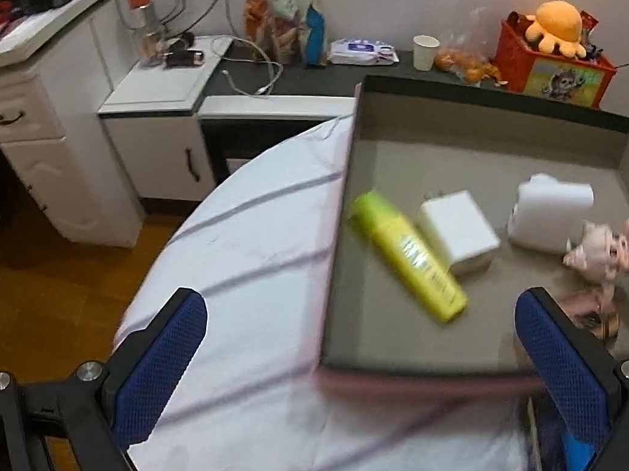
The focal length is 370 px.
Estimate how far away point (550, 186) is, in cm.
23.6
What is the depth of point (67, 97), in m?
0.682
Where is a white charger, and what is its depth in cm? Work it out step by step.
Location: (452, 223)
Endpoints: (435, 198), (482, 269)
Apparent size = √((482 − 435)² + (269 − 198)²) = 85 px
Physical size ≈ 6.0 cm
Depth = focal length × physical size / apparent size = 370 × 6.0 / 85 = 26.1 cm
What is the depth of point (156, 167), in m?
0.976
